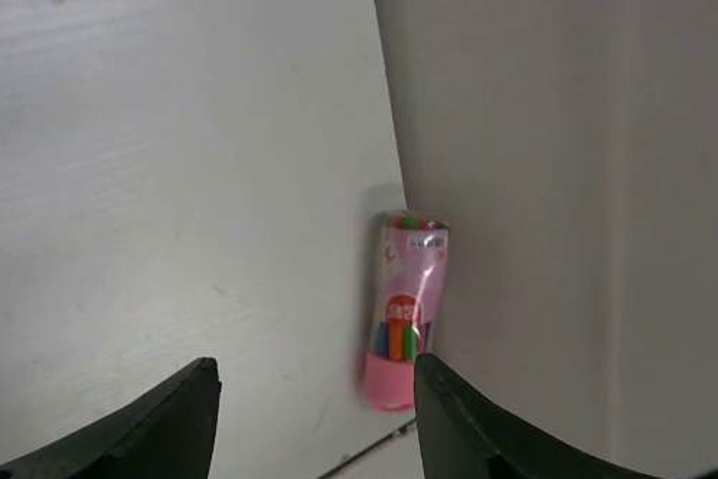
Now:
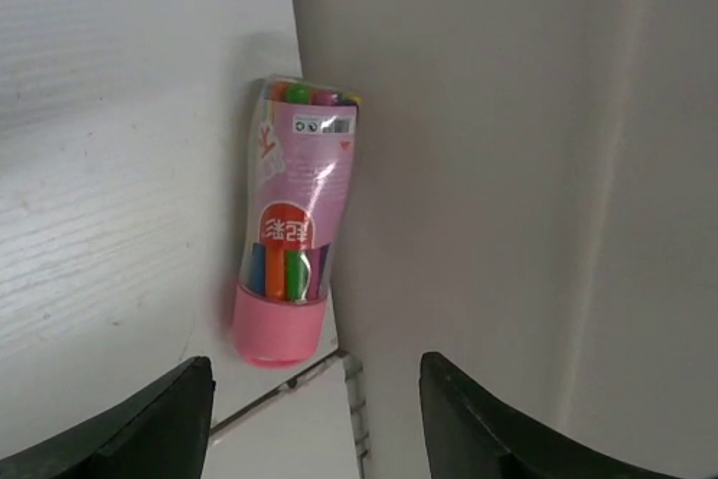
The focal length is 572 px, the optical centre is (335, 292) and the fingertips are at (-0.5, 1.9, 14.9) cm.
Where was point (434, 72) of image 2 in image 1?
[500, 206]
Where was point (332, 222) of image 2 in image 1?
[433, 305]
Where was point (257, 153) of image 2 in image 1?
[382, 262]
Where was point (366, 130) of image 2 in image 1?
[457, 248]
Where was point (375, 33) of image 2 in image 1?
[458, 181]
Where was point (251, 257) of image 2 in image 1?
[378, 332]
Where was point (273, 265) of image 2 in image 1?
[394, 336]
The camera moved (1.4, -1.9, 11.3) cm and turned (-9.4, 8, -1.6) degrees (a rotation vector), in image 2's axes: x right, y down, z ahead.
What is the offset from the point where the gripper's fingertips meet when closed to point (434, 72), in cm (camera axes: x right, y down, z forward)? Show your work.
Same point in image 1: (500, 206)
Lens distortion: small
Without the rotation = (500, 206) rotated by (9.4, -8, 1.6) degrees = (424, 114)
Disparity in y = 114 - 72 = 42 px
Pixels from centre = 114 - 292 = -178 px
Depth = (focal length × move down - pixels from centre × move ahead) / disparity = (572 × (-1.9) - (-178) × 11.3) / 42 = (-1086.8 - (-2011.4)) / 42 = 924.6 / 42 = 22.0 cm
Right of the camera = (x - centre x) × depth / focal length = (434 - 335) × 22.0 / 572 = 3.8 cm
Down from the camera = (y - centre y) × depth / focal length = (72 - 292) × 22.0 / 572 = -8.5 cm
From the fingertips = (right, down, depth) - fingertips = (3.8, -8.5, 22.0) - (-0.5, 1.9, 14.9) = (4.3, -10.4, 7.1) cm
Between the fingers? no
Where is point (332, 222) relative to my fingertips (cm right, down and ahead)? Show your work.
Same point in image 1: (433, 305)
Lens distortion: small, but the shift is too small to rely on once the turn is undone
Estimated depth ≈ 25.3 cm
Right of the camera = (x - centre x) × depth / focal length = (332 - 335) × 25.3 / 572 = -0.1 cm
Down from the camera = (y - centre y) × depth / focal length = (222 - 292) × 25.3 / 572 = -3.1 cm
From the fingertips = (right, down, depth) - fingertips = (-0.1, -3.1, 25.3) - (-0.5, 1.9, 14.9) = (0.4, -5.0, 10.4) cm
Between the fingers? no
